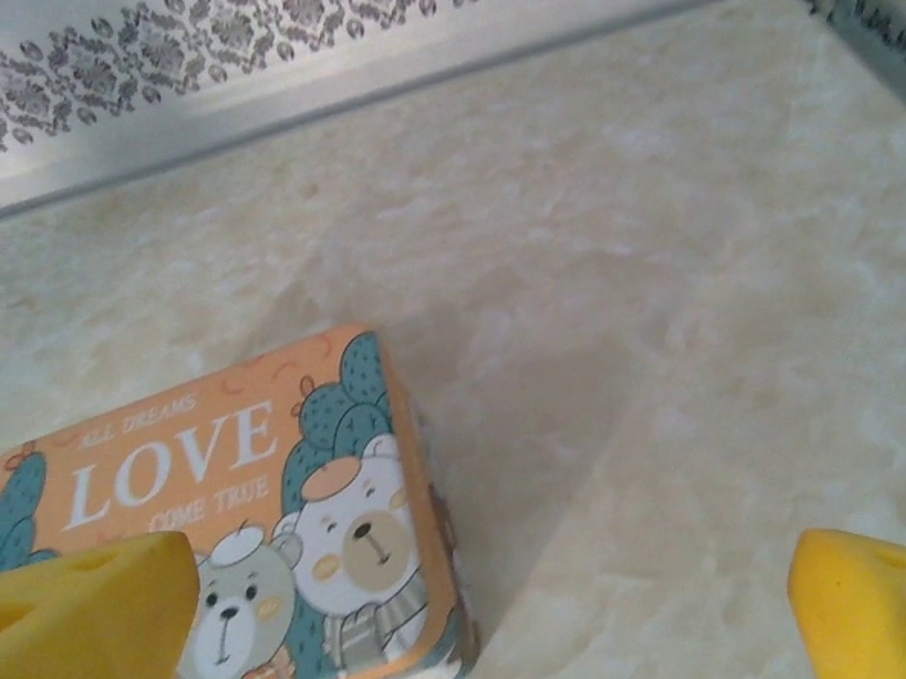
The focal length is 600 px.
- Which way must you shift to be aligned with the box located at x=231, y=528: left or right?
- Left.
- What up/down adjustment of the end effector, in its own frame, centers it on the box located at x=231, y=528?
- Down: 7.6 centimetres.
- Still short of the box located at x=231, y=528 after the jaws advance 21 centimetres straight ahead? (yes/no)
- No.
